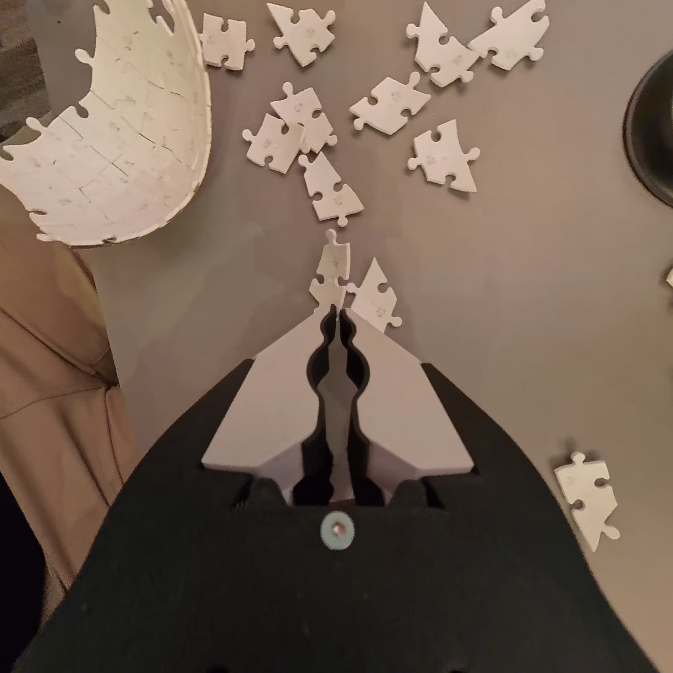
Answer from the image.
**Question:** What's the depth to point column 670, row 449 (centimetres)? Just the number.
**Answer:** 13.9

**Question:** Point column 394, row 388 and point column 81, row 536: which one is nearer to the camera?
**Answer:** point column 394, row 388

**Question:** From the camera's point of view, is point column 187, row 446 or point column 29, row 432 farther away?
**Answer:** point column 29, row 432

**Question:** Q: distance between point column 589, row 218 and point column 595, row 277 (centimetres)? Just the number.
**Answer:** 3.0

